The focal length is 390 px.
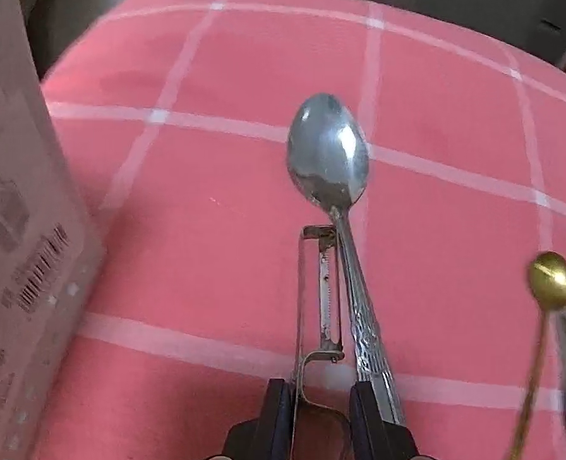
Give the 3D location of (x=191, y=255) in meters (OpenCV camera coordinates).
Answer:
(-0.036, 0.009, 0.148)

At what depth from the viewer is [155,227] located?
0.505ft

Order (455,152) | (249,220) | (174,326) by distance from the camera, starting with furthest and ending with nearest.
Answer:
(455,152) > (249,220) > (174,326)

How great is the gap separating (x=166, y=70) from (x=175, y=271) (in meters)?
0.127

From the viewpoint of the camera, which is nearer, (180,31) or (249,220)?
(249,220)

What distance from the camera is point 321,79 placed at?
0.664 ft

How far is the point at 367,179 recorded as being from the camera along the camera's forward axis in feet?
0.557

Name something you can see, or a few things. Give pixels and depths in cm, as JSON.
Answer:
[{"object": "gold spoon", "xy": [551, 278], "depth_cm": 15.0}, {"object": "pink checked cloth", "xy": [212, 258], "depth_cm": 14.8}]

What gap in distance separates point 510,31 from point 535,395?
1.081m

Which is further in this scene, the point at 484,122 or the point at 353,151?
the point at 484,122

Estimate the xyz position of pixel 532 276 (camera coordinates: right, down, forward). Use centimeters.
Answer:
(11.6, 1.8, 15.5)

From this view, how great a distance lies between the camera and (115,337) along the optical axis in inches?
5.02

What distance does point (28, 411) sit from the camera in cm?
10.1

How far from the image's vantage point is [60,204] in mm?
106

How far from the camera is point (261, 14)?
0.230m

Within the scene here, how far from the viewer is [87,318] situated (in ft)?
0.428

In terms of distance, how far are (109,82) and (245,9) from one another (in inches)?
3.96

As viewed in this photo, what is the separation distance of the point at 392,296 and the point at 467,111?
128mm
